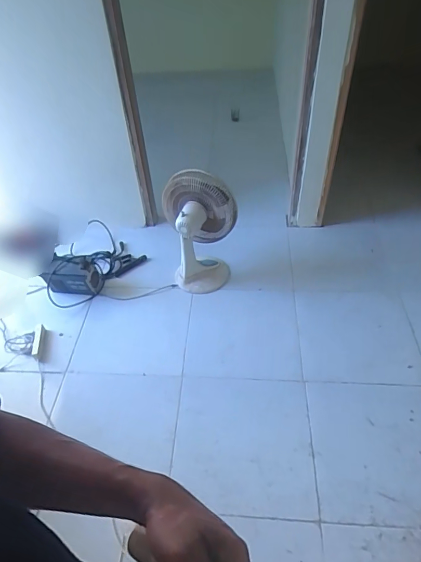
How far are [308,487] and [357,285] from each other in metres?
0.99

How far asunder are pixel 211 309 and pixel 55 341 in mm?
721

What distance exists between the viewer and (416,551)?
3.905 ft

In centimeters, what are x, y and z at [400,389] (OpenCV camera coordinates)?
(75.5, 43.0, 157.1)

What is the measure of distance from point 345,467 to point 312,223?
1.32 m

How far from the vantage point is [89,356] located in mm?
1764

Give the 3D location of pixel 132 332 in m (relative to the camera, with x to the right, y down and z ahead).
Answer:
(-0.376, 0.249, 1.902)

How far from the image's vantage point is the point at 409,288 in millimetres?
1920

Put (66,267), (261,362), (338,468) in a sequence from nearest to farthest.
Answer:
(338,468)
(261,362)
(66,267)

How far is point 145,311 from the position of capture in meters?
1.94

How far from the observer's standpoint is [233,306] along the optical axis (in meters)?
1.86

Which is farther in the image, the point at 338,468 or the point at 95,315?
the point at 95,315

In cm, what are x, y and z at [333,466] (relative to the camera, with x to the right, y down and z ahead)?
(42.5, 63.8, 136.3)

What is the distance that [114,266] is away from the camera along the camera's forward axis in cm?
208.7

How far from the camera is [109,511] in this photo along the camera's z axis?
385 mm

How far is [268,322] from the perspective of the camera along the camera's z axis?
1.80 metres

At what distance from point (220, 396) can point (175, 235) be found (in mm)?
937

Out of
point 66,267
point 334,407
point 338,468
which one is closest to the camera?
point 338,468

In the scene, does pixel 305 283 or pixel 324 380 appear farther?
pixel 305 283

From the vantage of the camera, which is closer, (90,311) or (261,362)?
(261,362)

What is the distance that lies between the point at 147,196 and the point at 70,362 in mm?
966

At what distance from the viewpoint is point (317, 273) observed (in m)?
1.98

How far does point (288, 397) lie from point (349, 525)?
0.46 metres
